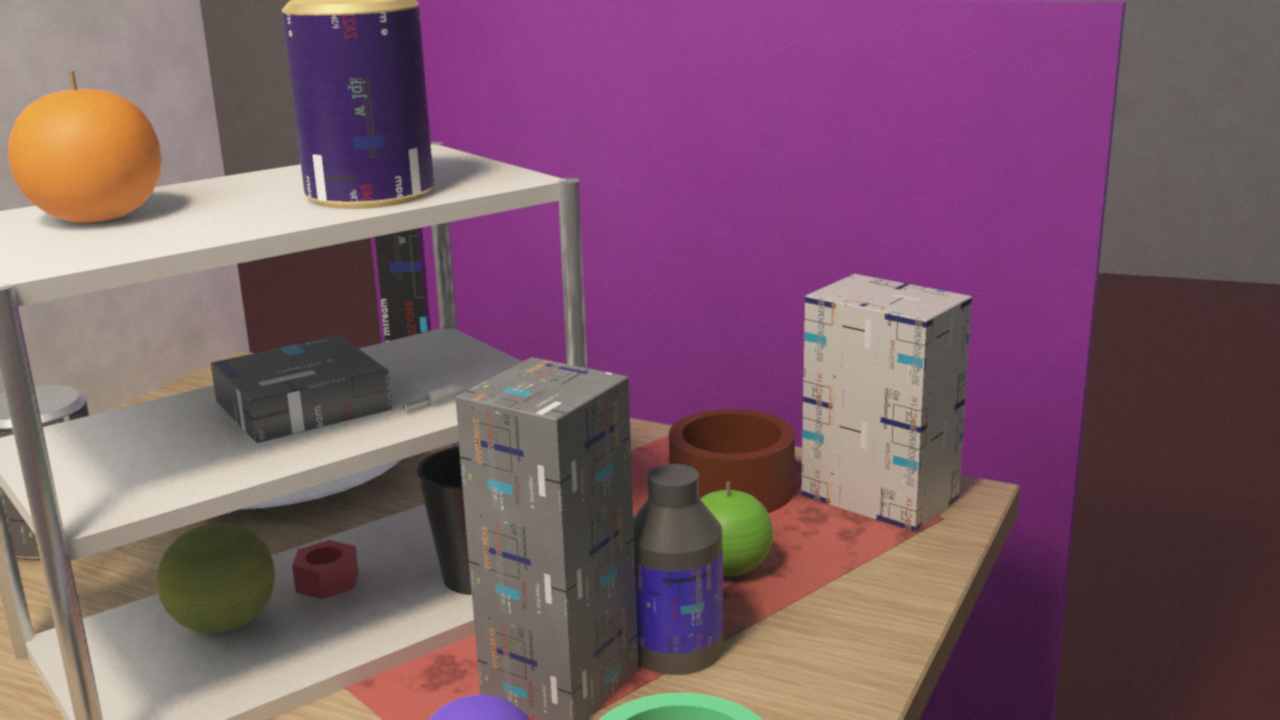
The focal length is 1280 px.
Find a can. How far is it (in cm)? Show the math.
Pixel: (359, 101)
Edge pixels: (294, 107), (426, 96)
Span in the image = √((426 - 294)² + (107 - 96)²) = 132 px
Actual span ≈ 7.2 cm
Distance from the camera = focal length × actual span / span in the image = 1280 × 7.2 / 132 = 69.8 cm
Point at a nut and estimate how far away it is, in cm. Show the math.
Pixel: (325, 569)
Edge pixels: (293, 573), (357, 565)
Span in the image = √((357 - 293)² + (573 - 565)²) = 64 px
Actual span ≈ 4.2 cm
Distance from the camera = focal length × actual span / span in the image = 1280 × 4.2 / 64 = 84.0 cm
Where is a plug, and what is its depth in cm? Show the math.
Pixel: (436, 397)
Edge pixels: (403, 407), (462, 388)
Span in the image = √((462 - 403)² + (407 - 388)²) = 62 px
Actual span ≈ 3.9 cm
Distance from the camera = focal length × actual span / span in the image = 1280 × 3.9 / 62 = 80.5 cm
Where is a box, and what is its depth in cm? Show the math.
Pixel: (300, 387)
Edge pixels: (220, 405), (387, 369)
Span in the image = √((387 - 220)² + (405 - 369)²) = 171 px
Actual span ≈ 10.5 cm
Distance from the camera = focal length × actual span / span in the image = 1280 × 10.5 / 171 = 78.6 cm
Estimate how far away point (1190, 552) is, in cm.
241.1
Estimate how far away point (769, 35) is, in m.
1.227
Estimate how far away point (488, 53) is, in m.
1.376
